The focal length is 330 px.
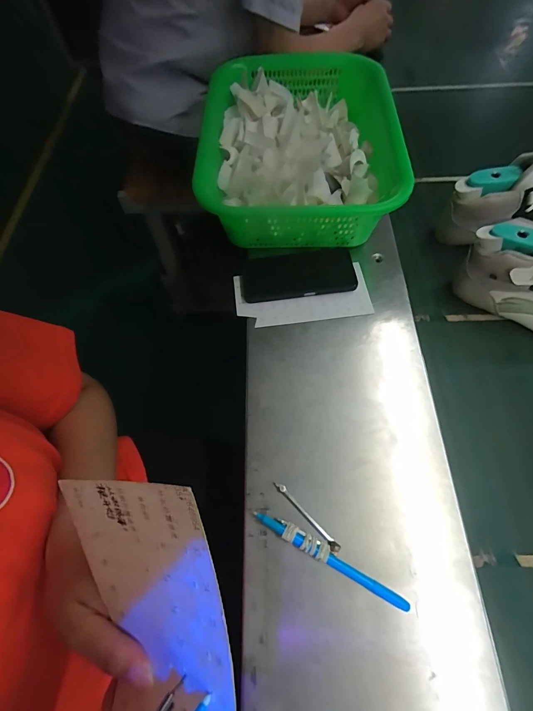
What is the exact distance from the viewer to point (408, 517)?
35.2 centimetres

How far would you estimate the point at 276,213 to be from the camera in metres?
0.435

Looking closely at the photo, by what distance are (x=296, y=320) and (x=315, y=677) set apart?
0.383 m

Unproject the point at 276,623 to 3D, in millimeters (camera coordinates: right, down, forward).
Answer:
(10, 260, 320)

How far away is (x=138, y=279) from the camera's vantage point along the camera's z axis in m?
1.628

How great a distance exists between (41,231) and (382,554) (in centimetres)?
168.4

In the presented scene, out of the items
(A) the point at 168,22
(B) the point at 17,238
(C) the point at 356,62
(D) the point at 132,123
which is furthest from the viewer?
(B) the point at 17,238

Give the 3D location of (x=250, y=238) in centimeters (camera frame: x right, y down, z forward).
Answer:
(-2.3, -17.6, 49.4)

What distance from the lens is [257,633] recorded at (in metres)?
0.316

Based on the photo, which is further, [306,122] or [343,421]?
[306,122]

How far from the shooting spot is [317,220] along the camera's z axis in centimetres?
45.0

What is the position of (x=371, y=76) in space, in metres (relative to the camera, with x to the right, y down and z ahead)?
(0.174, -0.460, 0.544)

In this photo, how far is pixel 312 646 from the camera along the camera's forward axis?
312mm

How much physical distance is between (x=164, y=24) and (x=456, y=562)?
1020mm

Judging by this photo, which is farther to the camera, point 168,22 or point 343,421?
point 168,22

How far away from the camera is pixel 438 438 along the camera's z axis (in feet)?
1.267

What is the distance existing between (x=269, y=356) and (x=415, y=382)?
19.2 cm

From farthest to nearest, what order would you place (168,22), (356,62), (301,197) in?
(168,22), (356,62), (301,197)

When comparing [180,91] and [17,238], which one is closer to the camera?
[180,91]

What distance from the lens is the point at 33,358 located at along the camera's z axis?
0.301 metres

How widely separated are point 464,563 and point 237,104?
0.727 meters

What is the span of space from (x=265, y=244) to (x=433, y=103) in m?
0.565

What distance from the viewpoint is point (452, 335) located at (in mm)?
485
